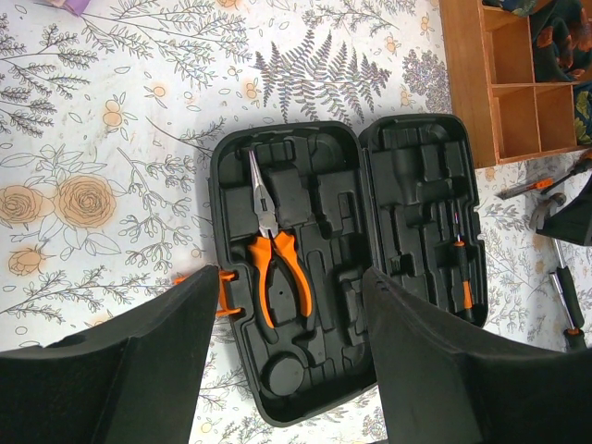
camera-to-open black case at pixel x=416, y=156 distance	15.1 inches
camera depth of point x=49, y=305	9.9 inches
deeper object, point x=236, y=230 vs point x=333, y=30	Point x=333, y=30
point x=373, y=36 depth estimate	14.9 inches
point x=194, y=186 depth from viewpoint	11.7 inches
point x=216, y=341 depth estimate	12.1 inches
point x=153, y=122 camera range	11.1 inches
